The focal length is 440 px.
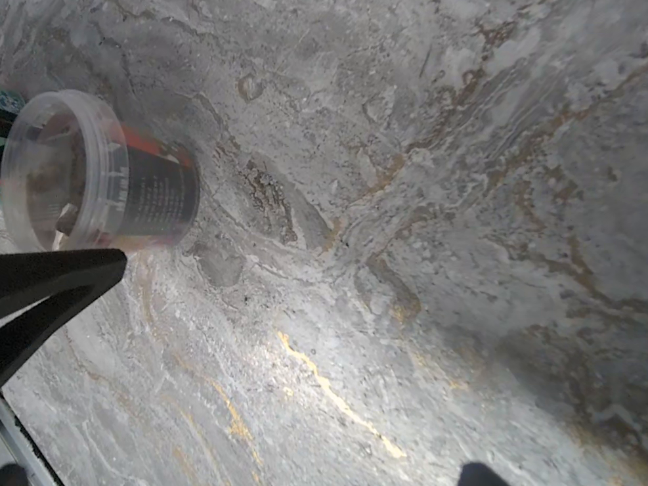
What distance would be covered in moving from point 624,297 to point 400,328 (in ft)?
0.21

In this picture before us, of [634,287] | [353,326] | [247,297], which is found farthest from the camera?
[247,297]

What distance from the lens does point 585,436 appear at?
0.15 metres

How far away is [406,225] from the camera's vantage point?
0.17 meters

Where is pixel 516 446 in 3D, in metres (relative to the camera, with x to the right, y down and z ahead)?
(0.059, 0.061, 0.154)

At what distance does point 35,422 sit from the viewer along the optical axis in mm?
263

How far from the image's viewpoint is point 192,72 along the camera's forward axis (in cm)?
21.3

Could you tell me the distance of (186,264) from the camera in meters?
0.21

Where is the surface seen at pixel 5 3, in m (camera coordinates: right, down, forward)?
(-0.232, -0.164, 0.286)

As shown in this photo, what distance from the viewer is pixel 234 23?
0.20 meters

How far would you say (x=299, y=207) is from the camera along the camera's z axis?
0.19 meters

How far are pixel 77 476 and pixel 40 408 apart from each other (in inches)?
1.99

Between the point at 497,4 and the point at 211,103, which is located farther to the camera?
the point at 211,103

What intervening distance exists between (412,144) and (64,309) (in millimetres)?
143

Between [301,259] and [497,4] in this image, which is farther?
[301,259]

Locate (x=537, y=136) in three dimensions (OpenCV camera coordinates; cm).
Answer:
(6.6, -3.2, 15.4)

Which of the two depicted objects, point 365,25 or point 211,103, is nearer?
point 365,25

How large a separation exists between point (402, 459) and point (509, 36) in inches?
5.55

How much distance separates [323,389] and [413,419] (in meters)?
0.04

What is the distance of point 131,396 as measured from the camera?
225mm

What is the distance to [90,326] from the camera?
0.789 feet

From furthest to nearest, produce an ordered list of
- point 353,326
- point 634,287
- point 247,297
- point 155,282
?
point 155,282 > point 247,297 > point 353,326 > point 634,287
